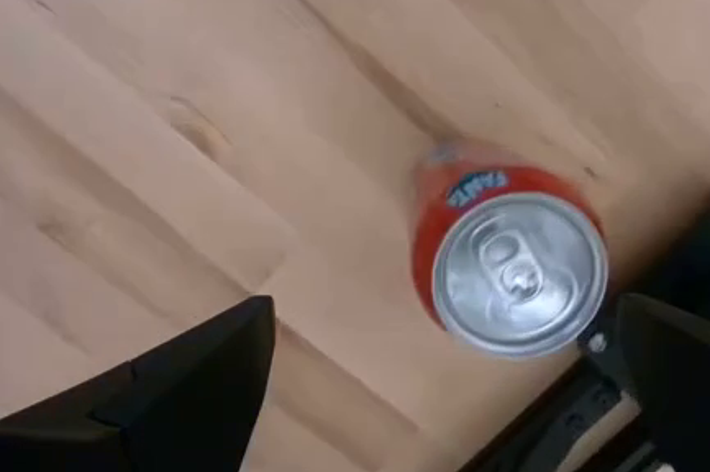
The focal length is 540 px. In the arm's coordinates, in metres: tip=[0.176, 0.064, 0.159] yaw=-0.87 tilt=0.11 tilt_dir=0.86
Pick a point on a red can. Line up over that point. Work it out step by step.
Red can: pixel (514, 259)
Where the gripper would land: (440, 244)
Gap right in the image ≈ 0.021 m
Gap up in the image ≈ -0.005 m
Image right, in the arm's axes = (cos(yaw), sin(yaw)) = (cos(-0.87), sin(-0.87)) = (0.645, -0.764)
Image up, in the arm's axes = (-sin(yaw), cos(yaw)) = (0.764, 0.645)
Move = gap right × image right + gap up × image up = 0.021 × (0.645, -0.764) + (-0.005) × (0.764, 0.645) = (0.010, -0.019) m
New position = tip + move = (0.176, 0.064) + (0.010, -0.019) = (0.186, 0.045) m
Distance to move = √(0.010² + (-0.019)²) = 0.021 m
Already lined up (within 0.02 m)? 0.021 ≥ 0.02, so no
